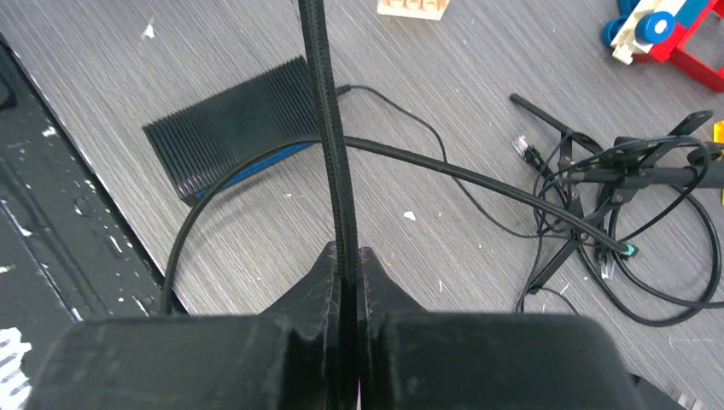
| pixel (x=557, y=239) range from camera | 0.33 metres. |
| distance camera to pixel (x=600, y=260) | 0.33 metres. |
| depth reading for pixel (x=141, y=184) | 0.30 metres. |
